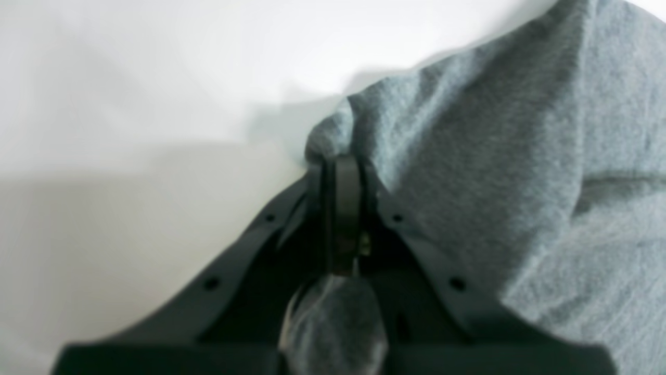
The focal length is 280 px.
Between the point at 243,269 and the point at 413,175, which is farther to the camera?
the point at 413,175

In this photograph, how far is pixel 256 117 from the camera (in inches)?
4.38

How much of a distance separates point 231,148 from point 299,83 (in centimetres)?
3.8

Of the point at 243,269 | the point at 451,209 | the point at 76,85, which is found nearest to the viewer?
the point at 243,269

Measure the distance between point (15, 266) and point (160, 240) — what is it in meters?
0.046

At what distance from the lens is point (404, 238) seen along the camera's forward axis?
0.251 ft

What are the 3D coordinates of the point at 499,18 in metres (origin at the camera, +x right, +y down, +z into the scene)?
(0.077, -0.083, 0.135)

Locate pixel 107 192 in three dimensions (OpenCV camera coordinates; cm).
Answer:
(-8.3, 0.1, 10.0)

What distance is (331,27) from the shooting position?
116 mm

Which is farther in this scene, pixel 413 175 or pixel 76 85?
pixel 413 175

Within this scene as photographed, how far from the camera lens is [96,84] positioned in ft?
0.319

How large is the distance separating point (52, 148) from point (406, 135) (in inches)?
5.26

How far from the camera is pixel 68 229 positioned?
0.098m

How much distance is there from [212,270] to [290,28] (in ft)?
0.312

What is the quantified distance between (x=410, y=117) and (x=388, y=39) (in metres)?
0.035

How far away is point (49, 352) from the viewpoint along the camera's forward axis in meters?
0.099

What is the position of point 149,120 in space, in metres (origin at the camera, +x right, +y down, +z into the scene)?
(-0.069, -0.026, 0.102)

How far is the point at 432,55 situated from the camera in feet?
0.422

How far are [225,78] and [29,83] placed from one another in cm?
6.2

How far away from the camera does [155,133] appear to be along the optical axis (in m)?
0.103

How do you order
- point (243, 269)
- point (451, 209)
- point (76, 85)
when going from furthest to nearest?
point (451, 209), point (76, 85), point (243, 269)

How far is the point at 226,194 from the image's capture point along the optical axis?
11.1 cm
